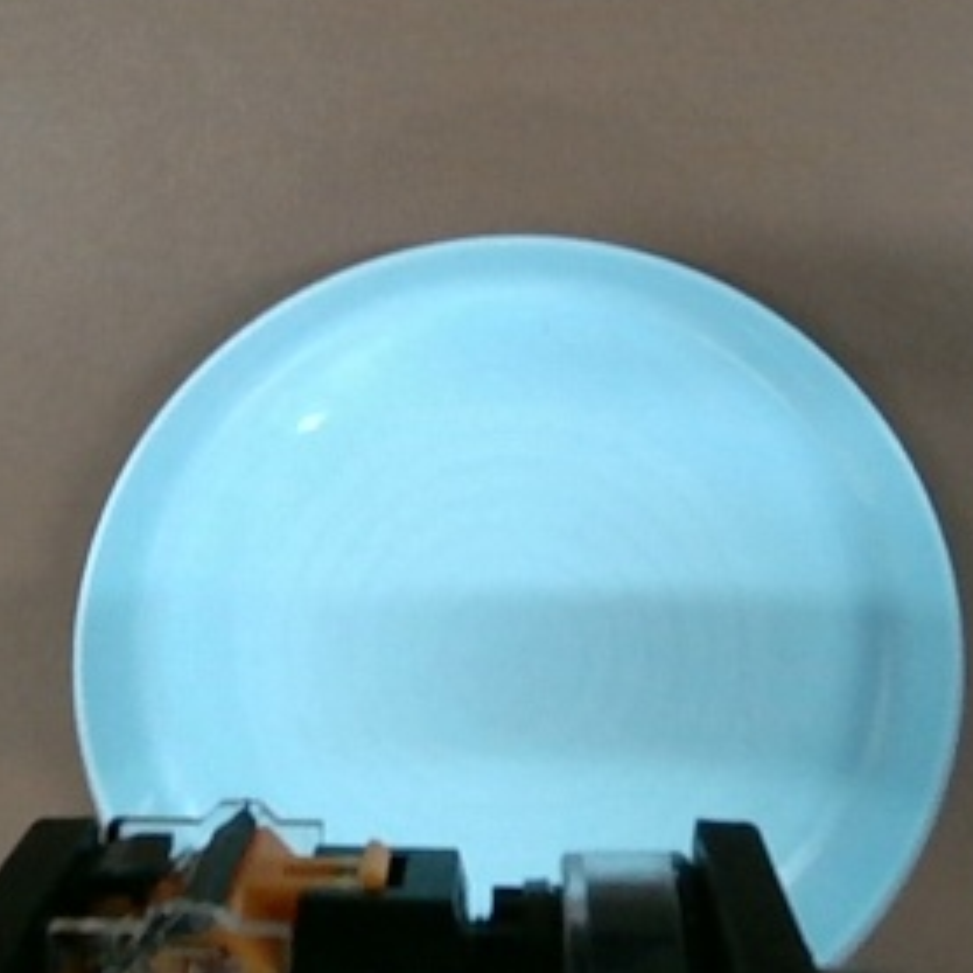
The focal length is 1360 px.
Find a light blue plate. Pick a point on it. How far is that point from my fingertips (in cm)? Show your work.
Where the fingertips would meet: at (391, 923), depth ≈ 16.4 cm
Light blue plate: at (516, 554), depth ≈ 29.4 cm
Ahead = object depth − fingertip depth = 29.4 − 16.4 = 13.0 cm
Right of the fingertips ≈ 1.9 cm
Down from the fingertips ≈ -3.1 cm
Distance = √(ahead² + right² + down²) = √(13.0² + 1.9² + (-3.1)²) = 13.5 cm
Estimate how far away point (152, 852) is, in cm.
14.7
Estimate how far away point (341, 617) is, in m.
0.29
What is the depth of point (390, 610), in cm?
29.5
